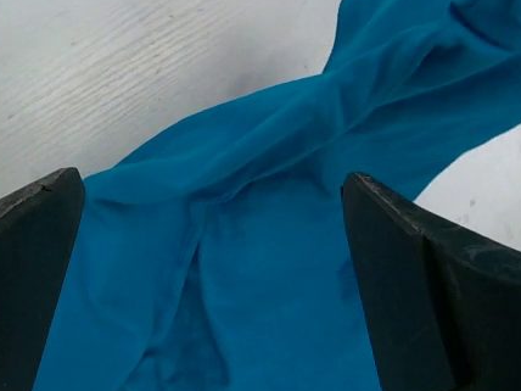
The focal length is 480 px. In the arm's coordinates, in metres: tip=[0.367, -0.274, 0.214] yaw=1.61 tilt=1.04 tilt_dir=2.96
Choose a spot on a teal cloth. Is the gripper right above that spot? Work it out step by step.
Teal cloth: at (209, 303)
Going straight down, the gripper lands at: (136, 183)
Offset right in the image: about 0.055 m
Offset up in the image: about -0.079 m
Image right, in the arm's axes = (cos(yaw), sin(yaw)) = (cos(1.61), sin(1.61)) = (-0.039, 0.999)
Image up, in the arm's axes = (-sin(yaw), cos(yaw)) = (-0.999, -0.039)
Move = offset right * image right + offset up * image up = 0.055 * (-0.039, 0.999) + (-0.079) * (-0.999, -0.039) = (0.077, 0.058) m
Goal = tip + move = (0.367, -0.274) + (0.077, 0.058) = (0.444, -0.216) m
Length of the move = sqrt(0.077^2 + 0.058^2) = 0.096 m
Lined up (within 0.02 m)? 0.096 >= 0.02, so no
